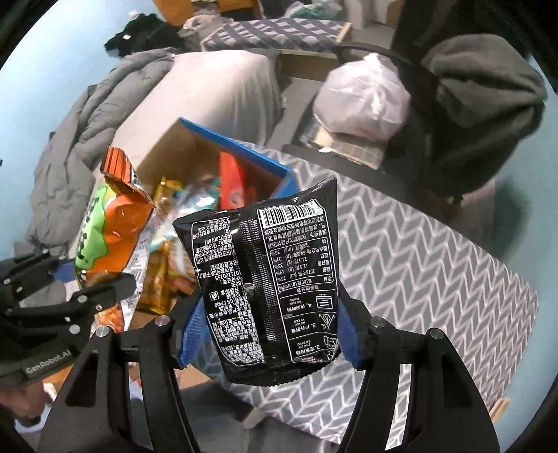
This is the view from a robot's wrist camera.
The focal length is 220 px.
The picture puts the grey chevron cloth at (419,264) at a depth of 26 cm.
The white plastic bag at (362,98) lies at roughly 44 cm from the camera.
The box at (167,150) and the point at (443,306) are 51 cm apart.
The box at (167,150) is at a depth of 32 cm.
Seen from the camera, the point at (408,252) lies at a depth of 27 cm.
